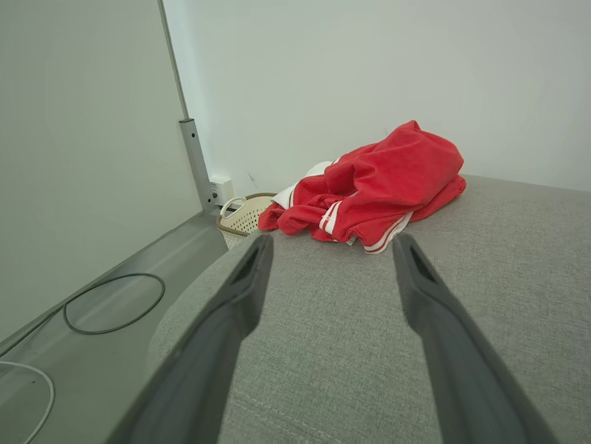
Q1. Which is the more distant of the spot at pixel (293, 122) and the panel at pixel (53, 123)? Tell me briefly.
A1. The spot at pixel (293, 122), by depth.

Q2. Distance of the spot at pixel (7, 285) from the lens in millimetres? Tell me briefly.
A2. About 618 mm from the camera.

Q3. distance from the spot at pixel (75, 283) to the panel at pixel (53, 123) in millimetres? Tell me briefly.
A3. ~351 mm

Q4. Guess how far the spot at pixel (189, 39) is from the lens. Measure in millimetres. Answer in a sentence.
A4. It's roughly 849 mm from the lens.

